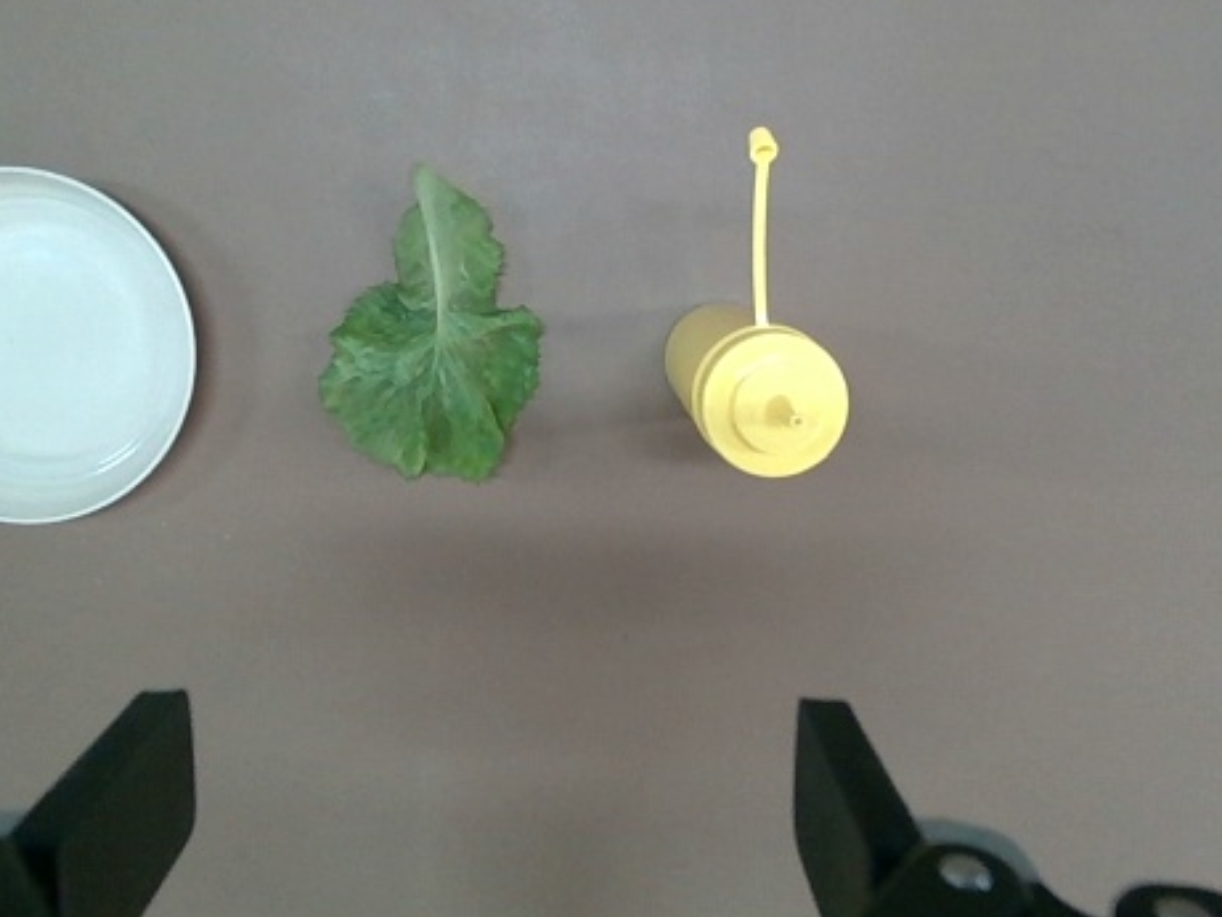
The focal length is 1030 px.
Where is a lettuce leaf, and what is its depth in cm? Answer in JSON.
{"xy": [433, 375], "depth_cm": 57.4}
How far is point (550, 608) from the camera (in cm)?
60.4
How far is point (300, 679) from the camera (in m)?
0.609
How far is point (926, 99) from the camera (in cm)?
57.0
